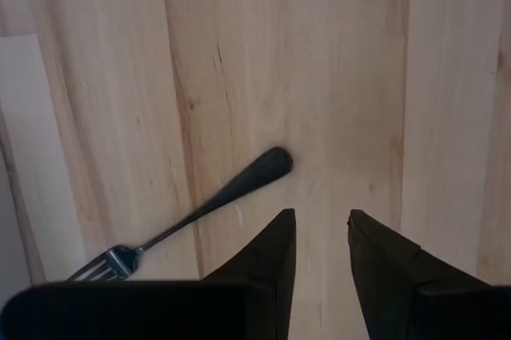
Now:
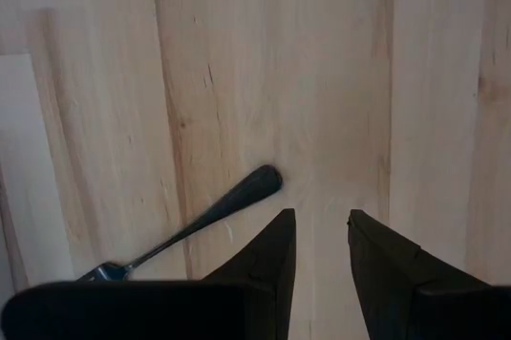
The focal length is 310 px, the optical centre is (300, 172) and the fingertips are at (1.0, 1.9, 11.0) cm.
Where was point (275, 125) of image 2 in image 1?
[286, 106]
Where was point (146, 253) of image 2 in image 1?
[156, 236]
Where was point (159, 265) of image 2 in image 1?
[170, 248]
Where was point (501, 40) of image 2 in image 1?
out of view
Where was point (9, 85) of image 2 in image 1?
[16, 67]
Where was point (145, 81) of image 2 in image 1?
[153, 61]
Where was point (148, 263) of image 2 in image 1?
[159, 245]
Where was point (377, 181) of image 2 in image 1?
[390, 164]
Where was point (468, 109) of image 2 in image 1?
[486, 89]
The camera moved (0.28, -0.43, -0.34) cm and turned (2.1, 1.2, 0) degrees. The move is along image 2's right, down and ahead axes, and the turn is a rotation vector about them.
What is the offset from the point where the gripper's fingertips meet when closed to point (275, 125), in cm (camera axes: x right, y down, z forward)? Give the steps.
Match in image 1: (286, 106)
Lens distortion: small
With the camera's turn undone = (286, 106) rotated by (-2.1, -1.2, 0) degrees = (280, 118)
Disparity in y = 118 - 125 = -7 px, too small to triangulate
Depth ~ 19.2 cm
Right of the camera = (x - centre x) * depth / focal length = (275 - 300) * 19.2 / 310 = -1.5 cm
Down from the camera = (y - centre y) * depth / focal length = (125 - 172) * 19.2 / 310 = -2.9 cm
From the fingertips = (right, down, depth) - fingertips = (-1.5, -2.9, 19.2) - (1.0, 1.9, 11.0) = (-2.5, -4.8, 8.2) cm
If I closed now, would that point be between the fingertips? no
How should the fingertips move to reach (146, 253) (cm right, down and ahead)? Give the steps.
Match in image 1: (156, 236)
Lens distortion: small
With the camera's turn undone = (156, 236) rotated by (-2.1, -1.2, 0) degrees = (147, 249)
Disparity in y = 249 - 253 = -4 px, too small to triangulate
Depth ~ 22.0 cm
Right of the camera = (x - centre x) * depth / focal length = (146 - 300) * 22.0 / 310 = -10.9 cm
Down from the camera = (y - centre y) * depth / focal length = (253 - 172) * 22.0 / 310 = 5.7 cm
From the fingertips = (right, down, depth) - fingertips = (-10.9, 5.7, 22.0) - (1.0, 1.9, 11.0) = (-11.9, 3.8, 11.0) cm
If I closed now, would that point be between the fingertips? no
